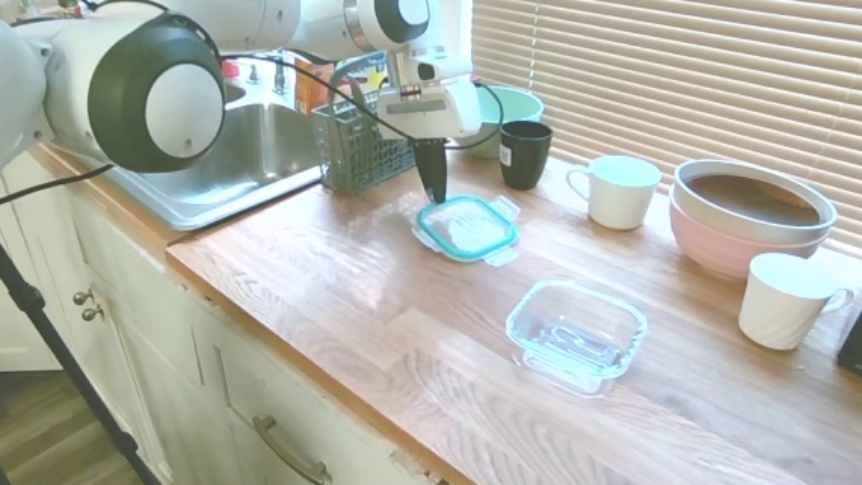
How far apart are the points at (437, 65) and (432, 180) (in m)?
0.177
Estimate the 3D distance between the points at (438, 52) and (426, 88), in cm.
5.7
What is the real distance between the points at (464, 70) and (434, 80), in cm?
4.5
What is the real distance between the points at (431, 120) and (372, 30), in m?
0.161
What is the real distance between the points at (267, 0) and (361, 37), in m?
0.224
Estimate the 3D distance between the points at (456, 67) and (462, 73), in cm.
1.3
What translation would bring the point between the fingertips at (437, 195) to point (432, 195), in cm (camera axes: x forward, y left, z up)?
-0.9, 0.7, 0.0
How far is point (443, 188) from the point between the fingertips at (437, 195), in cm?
1.7
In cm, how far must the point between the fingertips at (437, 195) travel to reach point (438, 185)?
2.2
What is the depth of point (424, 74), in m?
0.795
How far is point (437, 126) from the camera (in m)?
0.825
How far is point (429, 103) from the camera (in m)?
0.830
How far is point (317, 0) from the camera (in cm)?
76.1
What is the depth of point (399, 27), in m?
0.729
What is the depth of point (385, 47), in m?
0.753
